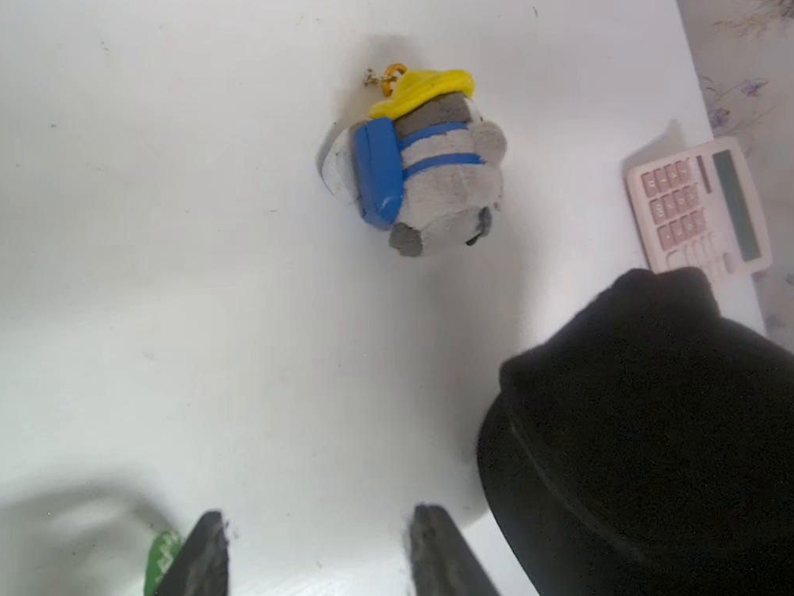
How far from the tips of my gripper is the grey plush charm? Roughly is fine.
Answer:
It's 17 centimeters.
